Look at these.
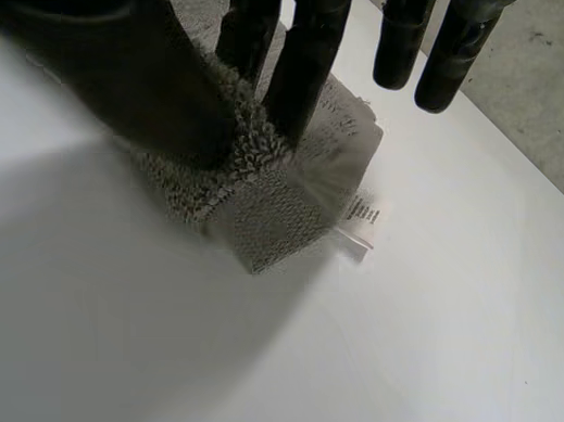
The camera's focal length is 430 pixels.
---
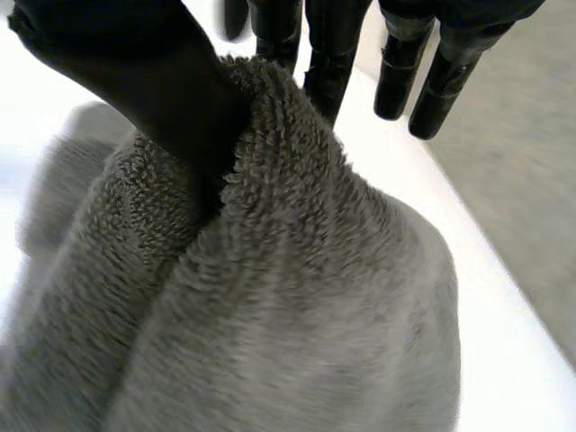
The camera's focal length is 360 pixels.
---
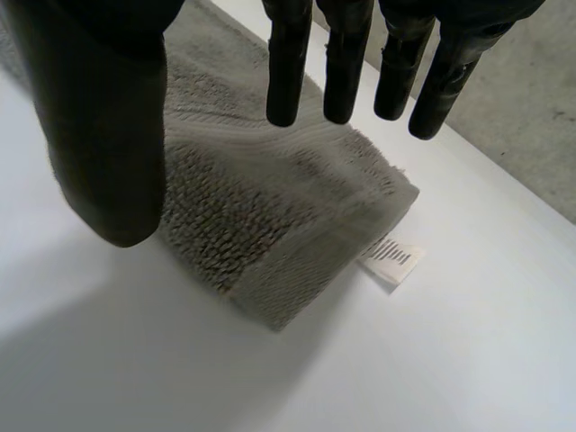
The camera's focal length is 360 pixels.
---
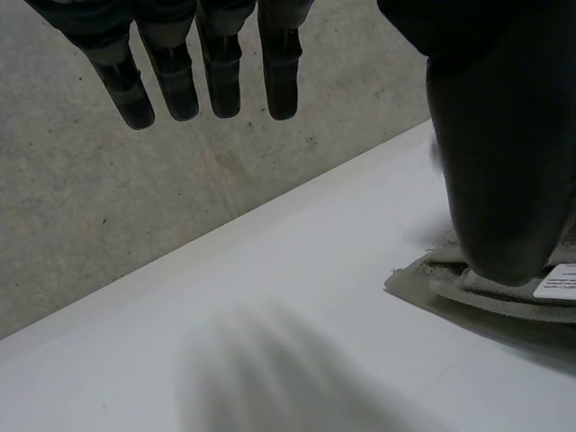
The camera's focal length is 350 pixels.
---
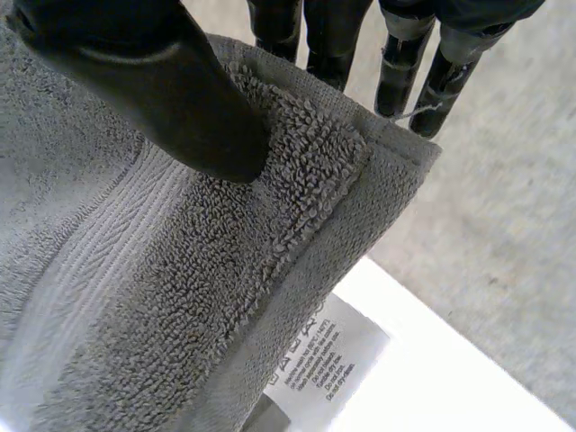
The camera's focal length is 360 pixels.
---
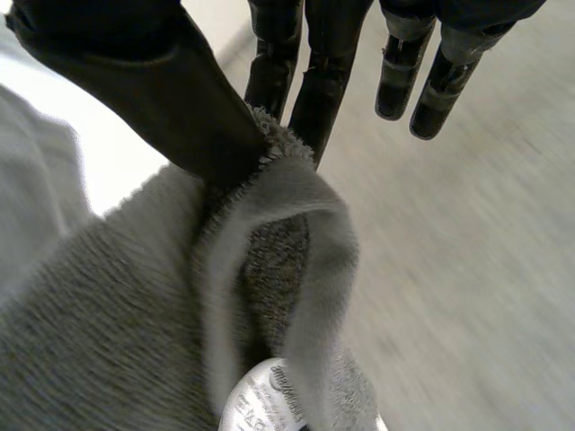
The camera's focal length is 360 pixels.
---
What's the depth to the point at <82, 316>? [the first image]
The point at <82, 316> sits 13.8 cm from the camera.
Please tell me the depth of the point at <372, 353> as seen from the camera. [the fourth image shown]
Measured from the camera, the point at <372, 353> is 21.4 cm away.
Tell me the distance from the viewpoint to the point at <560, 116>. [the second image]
Looking through the camera, the point at <560, 116> is about 60.3 cm away.
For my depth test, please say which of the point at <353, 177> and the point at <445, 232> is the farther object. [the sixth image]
For the point at <353, 177> versus the point at <445, 232>, the deeper object is the point at <353, 177>.
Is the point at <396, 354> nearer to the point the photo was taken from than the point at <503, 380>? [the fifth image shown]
Yes
